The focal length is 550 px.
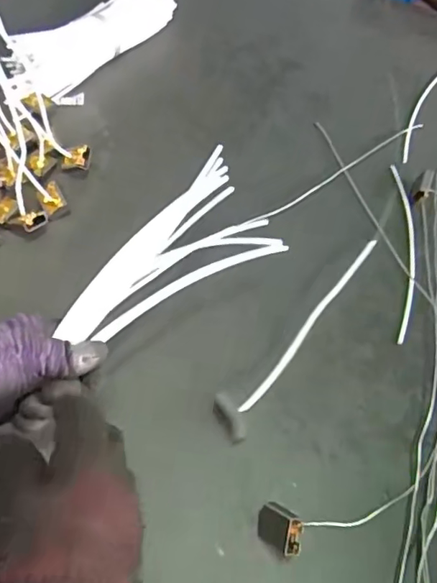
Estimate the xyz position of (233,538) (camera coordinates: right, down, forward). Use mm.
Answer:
(12, 194, 438)

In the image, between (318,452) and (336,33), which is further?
(336,33)

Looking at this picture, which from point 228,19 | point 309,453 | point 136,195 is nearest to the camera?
point 309,453

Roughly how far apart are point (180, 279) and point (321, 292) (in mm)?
155

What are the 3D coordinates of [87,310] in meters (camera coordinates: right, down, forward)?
(-0.105, 0.015, 0.441)

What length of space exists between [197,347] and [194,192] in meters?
0.14

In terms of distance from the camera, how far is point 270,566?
42.7 cm

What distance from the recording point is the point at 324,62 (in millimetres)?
747

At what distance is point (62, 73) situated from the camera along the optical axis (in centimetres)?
76.5

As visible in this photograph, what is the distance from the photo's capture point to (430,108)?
0.70m

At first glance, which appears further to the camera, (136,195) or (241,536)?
(136,195)

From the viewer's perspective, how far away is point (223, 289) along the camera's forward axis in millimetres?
528

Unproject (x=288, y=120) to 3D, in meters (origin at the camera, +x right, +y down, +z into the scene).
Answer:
(0.088, -0.214, 0.679)

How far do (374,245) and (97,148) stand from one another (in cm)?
34.2

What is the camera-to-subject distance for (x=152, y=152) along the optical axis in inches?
25.51

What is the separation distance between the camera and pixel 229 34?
2.496 ft

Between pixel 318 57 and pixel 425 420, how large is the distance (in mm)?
513

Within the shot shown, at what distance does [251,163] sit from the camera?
0.63 m

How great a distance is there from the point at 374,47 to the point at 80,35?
1.322ft

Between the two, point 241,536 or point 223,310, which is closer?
point 241,536

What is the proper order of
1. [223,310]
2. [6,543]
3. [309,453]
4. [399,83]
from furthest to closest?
[399,83]
[223,310]
[309,453]
[6,543]

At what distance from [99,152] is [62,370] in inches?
13.16

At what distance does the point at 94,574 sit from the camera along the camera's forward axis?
0.27 meters
